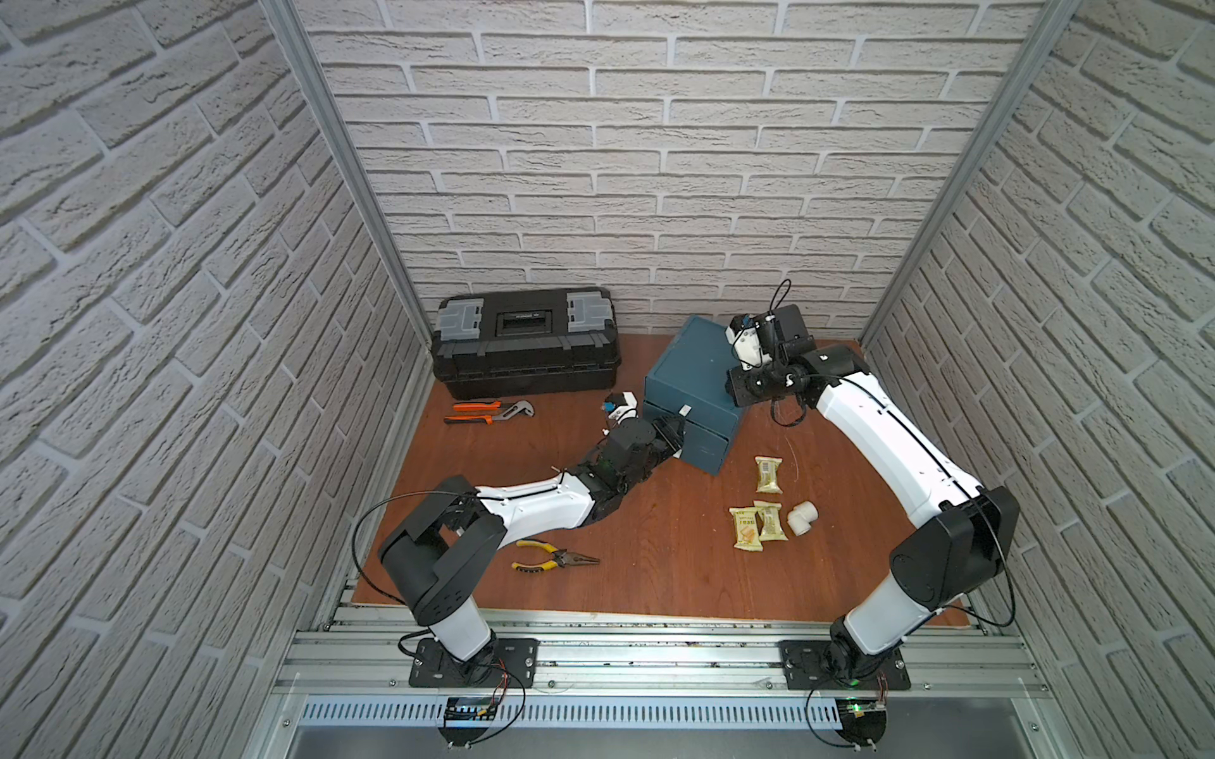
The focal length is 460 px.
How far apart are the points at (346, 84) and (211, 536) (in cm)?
75.7
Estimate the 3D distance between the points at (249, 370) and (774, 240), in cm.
101.0
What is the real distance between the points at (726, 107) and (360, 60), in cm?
63.6
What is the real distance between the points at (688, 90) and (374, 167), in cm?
62.7
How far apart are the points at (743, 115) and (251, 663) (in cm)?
121.0
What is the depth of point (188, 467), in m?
0.577
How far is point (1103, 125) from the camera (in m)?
0.645
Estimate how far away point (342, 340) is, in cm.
89.1
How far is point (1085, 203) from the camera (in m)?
0.668
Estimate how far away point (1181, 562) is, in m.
0.553
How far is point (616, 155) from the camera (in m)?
0.896
